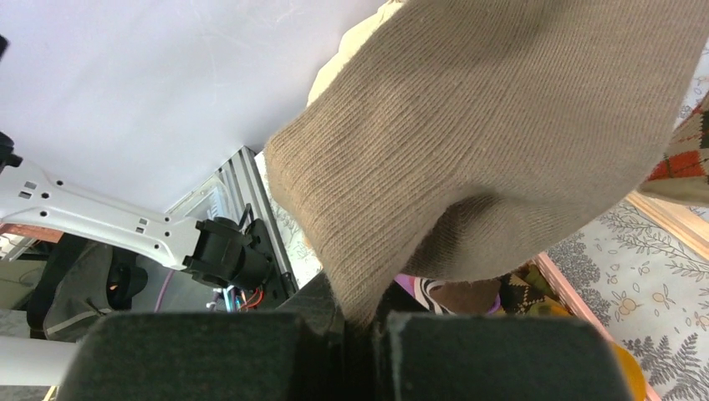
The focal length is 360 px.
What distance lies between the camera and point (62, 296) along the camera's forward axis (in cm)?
74.4

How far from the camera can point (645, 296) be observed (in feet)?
1.102

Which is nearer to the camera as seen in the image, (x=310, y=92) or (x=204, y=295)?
(x=204, y=295)

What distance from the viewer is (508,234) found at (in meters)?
0.102

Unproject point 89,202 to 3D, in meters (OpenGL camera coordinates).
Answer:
(-0.287, 0.002, -0.383)

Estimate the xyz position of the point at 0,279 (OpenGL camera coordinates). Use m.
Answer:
(-2.095, -0.438, -2.100)

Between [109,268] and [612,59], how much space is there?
2.773 feet

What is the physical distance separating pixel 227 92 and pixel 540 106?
0.681 meters

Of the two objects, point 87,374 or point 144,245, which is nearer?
point 87,374

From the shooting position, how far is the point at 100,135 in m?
0.634

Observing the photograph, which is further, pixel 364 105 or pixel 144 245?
pixel 144 245

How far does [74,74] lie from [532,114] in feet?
2.276

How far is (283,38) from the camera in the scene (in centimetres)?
64.4

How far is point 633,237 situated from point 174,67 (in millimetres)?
689

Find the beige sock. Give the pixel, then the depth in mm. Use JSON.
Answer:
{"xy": [502, 125], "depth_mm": 83}

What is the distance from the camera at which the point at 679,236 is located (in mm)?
340

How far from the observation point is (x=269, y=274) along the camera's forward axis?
56.6cm

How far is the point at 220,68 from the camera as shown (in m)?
0.637
